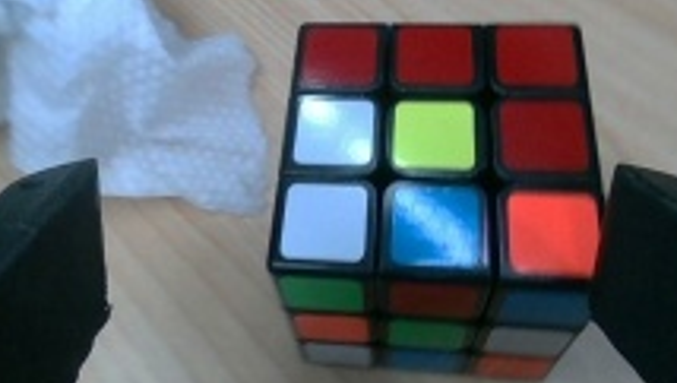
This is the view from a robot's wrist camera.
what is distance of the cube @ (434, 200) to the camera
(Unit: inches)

Roughly 4.7 in from the viewpoint.

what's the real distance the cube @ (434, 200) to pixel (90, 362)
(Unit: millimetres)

Estimated: 100 mm.

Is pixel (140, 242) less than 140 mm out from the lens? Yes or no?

no

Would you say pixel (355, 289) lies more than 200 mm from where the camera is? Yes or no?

no

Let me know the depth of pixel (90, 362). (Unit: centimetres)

Estimated at 16.7 cm.

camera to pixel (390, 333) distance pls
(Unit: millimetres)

The depth is 138 mm.

